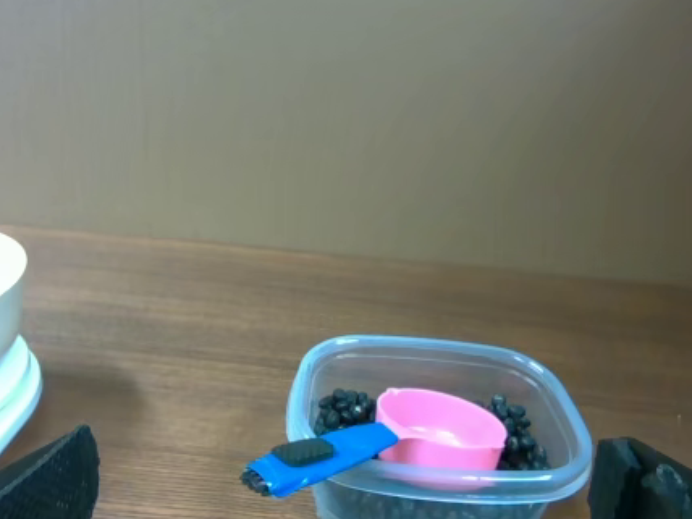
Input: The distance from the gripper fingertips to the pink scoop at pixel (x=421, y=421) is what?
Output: 0.241 metres.
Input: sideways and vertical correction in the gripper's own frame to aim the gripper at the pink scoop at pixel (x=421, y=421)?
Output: 0.041 metres right / 0.149 metres down.
